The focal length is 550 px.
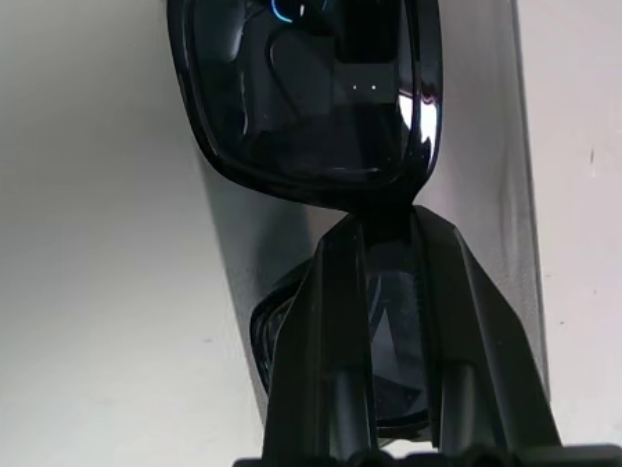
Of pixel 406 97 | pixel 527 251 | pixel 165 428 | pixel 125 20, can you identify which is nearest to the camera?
pixel 406 97

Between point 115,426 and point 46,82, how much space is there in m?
0.10

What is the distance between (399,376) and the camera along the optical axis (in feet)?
0.45

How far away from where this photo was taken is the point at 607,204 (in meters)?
0.23

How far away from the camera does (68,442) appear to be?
0.16m

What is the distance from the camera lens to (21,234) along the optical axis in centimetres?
14.2

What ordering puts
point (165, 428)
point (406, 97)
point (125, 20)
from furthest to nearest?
1. point (165, 428)
2. point (125, 20)
3. point (406, 97)

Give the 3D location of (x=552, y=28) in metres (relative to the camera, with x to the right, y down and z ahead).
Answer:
(0.092, -0.078, 0.197)

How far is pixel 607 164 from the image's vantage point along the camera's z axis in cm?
22.4

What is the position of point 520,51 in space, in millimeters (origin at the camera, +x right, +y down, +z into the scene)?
(77, -67, 193)

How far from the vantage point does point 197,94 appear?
122 mm

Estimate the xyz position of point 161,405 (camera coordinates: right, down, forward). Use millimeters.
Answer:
(-44, 51, 168)

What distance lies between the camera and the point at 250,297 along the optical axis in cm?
17.2

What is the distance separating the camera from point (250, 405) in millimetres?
181

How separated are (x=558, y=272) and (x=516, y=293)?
1.02 inches

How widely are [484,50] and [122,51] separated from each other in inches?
4.71

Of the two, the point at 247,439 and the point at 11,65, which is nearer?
the point at 11,65

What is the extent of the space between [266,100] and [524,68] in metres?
0.12

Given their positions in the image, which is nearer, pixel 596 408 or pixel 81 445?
pixel 81 445

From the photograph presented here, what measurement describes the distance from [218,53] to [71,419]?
109 millimetres

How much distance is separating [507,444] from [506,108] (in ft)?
0.49

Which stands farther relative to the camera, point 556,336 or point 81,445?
point 556,336

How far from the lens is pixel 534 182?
208mm
